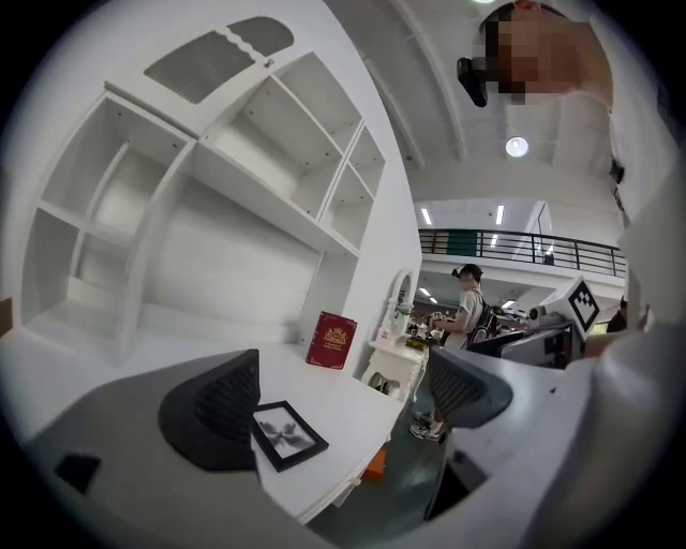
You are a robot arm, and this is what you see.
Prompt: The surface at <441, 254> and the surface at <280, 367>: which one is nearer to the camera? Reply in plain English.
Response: The surface at <280, 367> is in front.

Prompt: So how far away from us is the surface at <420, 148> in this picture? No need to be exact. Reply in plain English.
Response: About 373 cm from the camera.

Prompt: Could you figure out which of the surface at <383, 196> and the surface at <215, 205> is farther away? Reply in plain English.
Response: That would be the surface at <383, 196>.

